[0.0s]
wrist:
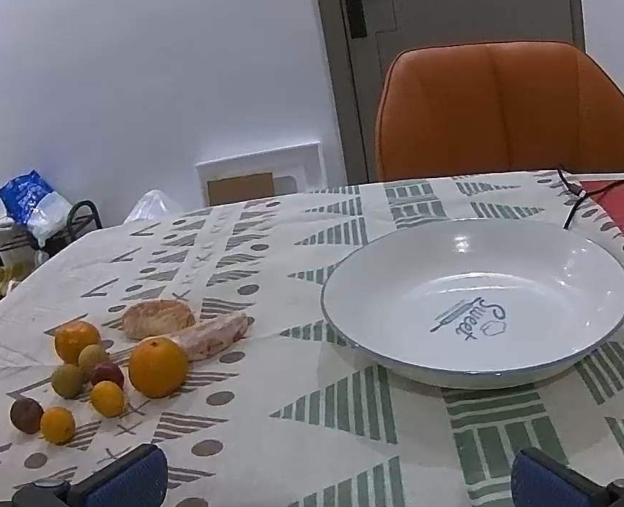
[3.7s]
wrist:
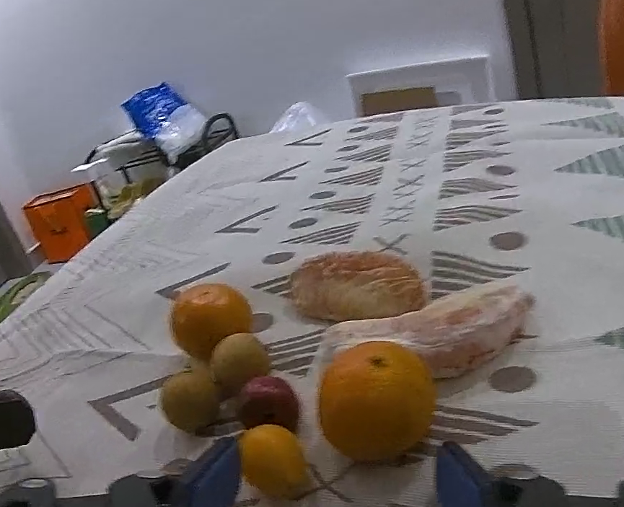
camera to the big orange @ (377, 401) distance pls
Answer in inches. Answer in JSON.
{"answer_in": 6.4}
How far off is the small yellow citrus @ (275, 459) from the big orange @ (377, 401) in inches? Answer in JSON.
{"answer_in": 1.5}
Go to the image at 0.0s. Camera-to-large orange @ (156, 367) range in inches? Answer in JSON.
{"answer_in": 13.4}
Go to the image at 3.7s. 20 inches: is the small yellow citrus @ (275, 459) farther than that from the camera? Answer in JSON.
{"answer": false}
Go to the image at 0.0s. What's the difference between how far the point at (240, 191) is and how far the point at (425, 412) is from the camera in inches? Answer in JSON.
{"answer_in": 64.1}
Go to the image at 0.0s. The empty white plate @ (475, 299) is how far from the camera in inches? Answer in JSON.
{"answer_in": 14.8}
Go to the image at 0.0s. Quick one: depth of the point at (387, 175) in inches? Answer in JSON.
{"answer_in": 32.4}
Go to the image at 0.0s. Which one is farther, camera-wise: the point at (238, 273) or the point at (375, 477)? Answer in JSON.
{"answer": "point at (238, 273)"}
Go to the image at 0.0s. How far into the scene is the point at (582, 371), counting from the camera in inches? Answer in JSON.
{"answer_in": 11.4}
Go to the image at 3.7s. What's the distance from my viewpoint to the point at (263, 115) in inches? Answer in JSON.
{"answer_in": 74.5}
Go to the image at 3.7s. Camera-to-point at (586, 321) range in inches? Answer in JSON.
{"answer_in": 7.8}
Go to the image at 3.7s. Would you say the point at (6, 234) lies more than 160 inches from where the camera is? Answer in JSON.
{"answer": false}
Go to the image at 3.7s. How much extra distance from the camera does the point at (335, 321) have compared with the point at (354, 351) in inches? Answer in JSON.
{"answer_in": 3.0}
